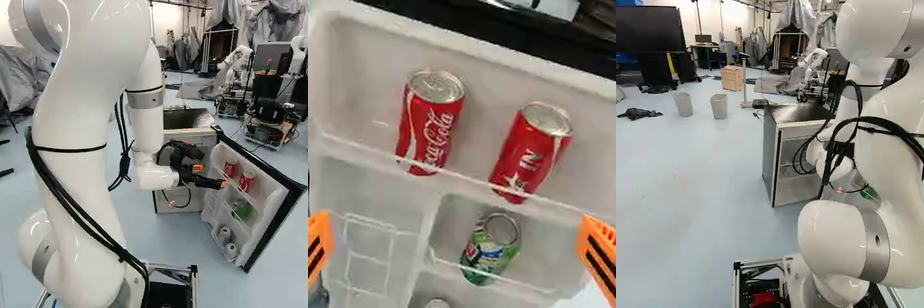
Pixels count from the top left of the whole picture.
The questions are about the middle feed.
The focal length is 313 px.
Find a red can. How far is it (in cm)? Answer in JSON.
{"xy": [430, 123], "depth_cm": 29.1}
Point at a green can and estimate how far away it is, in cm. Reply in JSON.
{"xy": [492, 249], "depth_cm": 41.0}
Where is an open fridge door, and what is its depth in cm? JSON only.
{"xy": [498, 21], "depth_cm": 27.9}
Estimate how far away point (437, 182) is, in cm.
34.3
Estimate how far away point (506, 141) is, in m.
0.321
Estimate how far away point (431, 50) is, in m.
0.305
